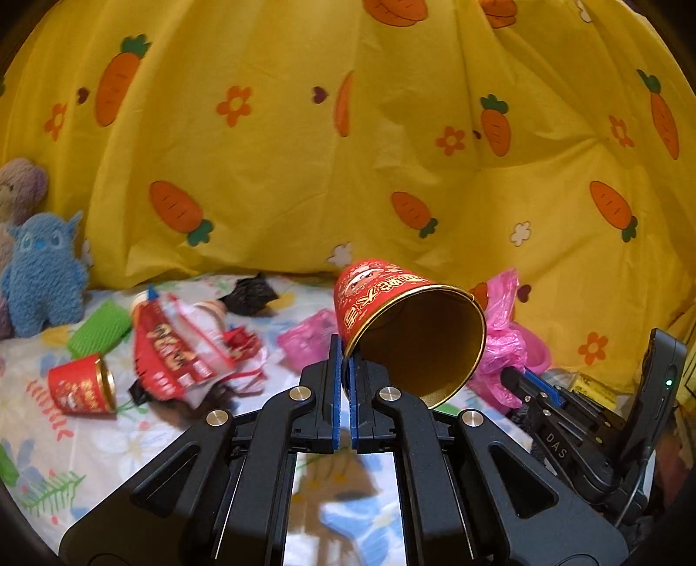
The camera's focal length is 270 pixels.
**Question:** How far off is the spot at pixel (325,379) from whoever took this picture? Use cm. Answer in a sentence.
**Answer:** Seen from the camera, the spot at pixel (325,379) lies at a depth of 9.3 centimetres.

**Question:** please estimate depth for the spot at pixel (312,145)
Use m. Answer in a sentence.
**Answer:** The range from the camera to the spot at pixel (312,145) is 0.408 metres.

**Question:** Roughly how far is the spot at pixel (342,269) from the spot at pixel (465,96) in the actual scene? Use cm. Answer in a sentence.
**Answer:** In the real scene, the spot at pixel (342,269) and the spot at pixel (465,96) are separated by 52.6 centimetres, point to point.

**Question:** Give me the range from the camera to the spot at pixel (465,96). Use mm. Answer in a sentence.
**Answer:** The depth of the spot at pixel (465,96) is 475 millimetres.

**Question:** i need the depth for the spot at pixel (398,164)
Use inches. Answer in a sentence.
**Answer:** Looking through the camera, the spot at pixel (398,164) is about 23.7 inches away.

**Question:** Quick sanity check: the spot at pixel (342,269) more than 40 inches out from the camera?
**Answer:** no

